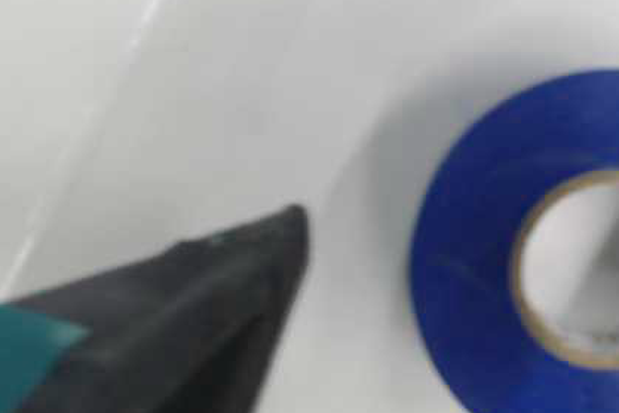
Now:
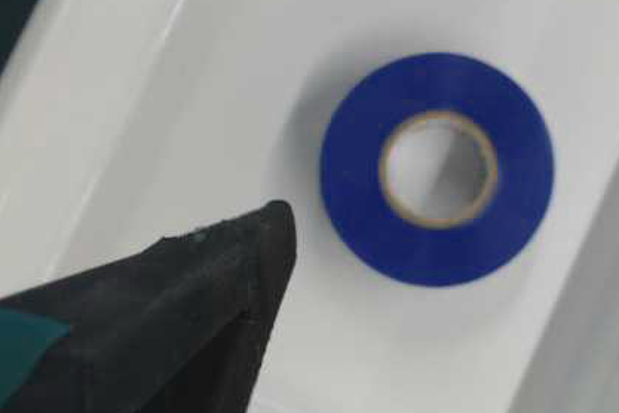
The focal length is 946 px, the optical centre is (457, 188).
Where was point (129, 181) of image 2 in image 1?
[88, 243]
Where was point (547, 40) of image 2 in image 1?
out of view
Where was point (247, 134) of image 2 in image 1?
[282, 178]
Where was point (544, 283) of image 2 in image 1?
out of view
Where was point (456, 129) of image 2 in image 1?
out of view
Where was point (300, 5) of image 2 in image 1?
out of view
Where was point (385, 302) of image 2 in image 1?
out of view
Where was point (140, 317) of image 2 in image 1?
on the gripper
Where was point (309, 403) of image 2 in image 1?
out of view
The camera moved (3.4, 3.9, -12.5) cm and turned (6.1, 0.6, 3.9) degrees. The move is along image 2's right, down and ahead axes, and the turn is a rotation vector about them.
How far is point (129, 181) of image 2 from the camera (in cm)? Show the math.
In image 1: (88, 243)
Lens distortion: small
With the camera's turn undone = (88, 243) rotated by (-6.1, -0.6, -3.9) degrees = (80, 371)
Parallax in y = 371 - 181 = 190 px
Pixels from centre = 371 - 188 = 183 px
Depth = (focal length × move down - pixels from centre × move ahead) / parallax = (946 × 3.9 - 183 × (-12.5)) / 190 = (3689.4 - (-2287.5)) / 190 = 5976.9 / 190 = 31.5 cm
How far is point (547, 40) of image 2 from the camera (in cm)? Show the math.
In image 1: out of view, so can't triangulate
Depth by eye ≈ 32.1 cm
